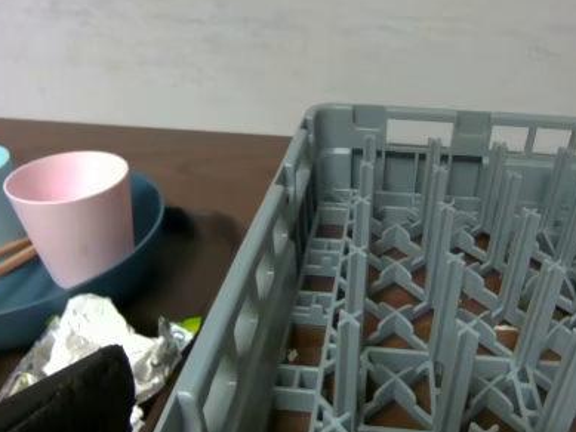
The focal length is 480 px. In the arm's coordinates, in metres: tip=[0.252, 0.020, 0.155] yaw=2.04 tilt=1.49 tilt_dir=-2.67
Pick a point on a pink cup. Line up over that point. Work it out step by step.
Pink cup: pixel (70, 212)
Where the gripper would land: below the image
Offset right in the image ≈ -0.178 m
Offset up in the image ≈ 0.191 m
Image right, in the arm's axes = (cos(yaw), sin(yaw)) = (cos(2.04), sin(2.04)) = (-0.452, 0.892)
Image up, in the arm's axes = (-sin(yaw), cos(yaw)) = (-0.892, -0.452)
Move = offset right · image right + offset up · image up = -0.178 · (-0.452, 0.892) + 0.191 · (-0.892, -0.452) = (-0.090, -0.245) m
Target = tip + move = (0.252, 0.020) + (-0.090, -0.245) = (0.162, -0.225) m
Distance to move = √((-0.090)² + (-0.245)²) = 0.261 m
Lined up before moving (within 0.02 m)? 0.261 ≥ 0.02, so no
